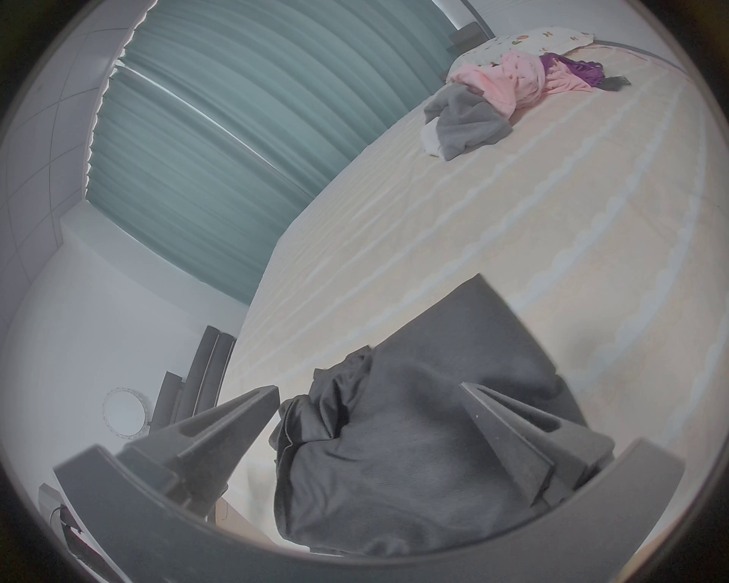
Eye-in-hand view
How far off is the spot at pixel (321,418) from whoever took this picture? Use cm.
Its depth is about 18.1cm.
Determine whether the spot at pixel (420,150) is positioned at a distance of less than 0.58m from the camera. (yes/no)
yes
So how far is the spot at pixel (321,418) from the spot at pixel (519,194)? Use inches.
They're about 13.0in apart.
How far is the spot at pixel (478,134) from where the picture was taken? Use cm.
Close to 24.4cm.
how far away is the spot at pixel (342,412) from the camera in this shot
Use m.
Depth: 0.184m.
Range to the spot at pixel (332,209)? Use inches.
27.2in from the camera.
